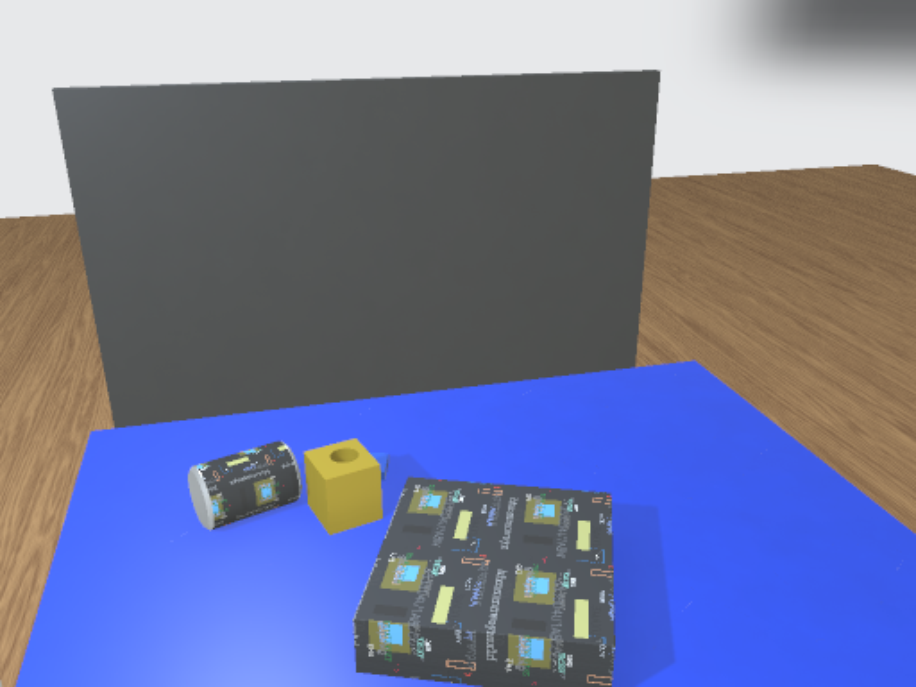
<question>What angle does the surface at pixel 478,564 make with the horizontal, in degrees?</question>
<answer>around 0°</answer>
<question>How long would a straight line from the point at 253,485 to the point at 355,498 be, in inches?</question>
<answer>around 4.5 inches</answer>
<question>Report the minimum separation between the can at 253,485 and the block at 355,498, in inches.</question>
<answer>around 0.3 inches</answer>
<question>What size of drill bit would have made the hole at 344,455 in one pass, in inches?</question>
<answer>around 1.3 inches</answer>
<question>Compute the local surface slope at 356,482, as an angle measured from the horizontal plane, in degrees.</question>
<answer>around 89°</answer>
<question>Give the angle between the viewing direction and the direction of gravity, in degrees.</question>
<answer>around 67°</answer>
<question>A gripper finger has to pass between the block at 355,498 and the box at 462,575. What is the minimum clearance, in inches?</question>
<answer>around 1.2 inches</answer>
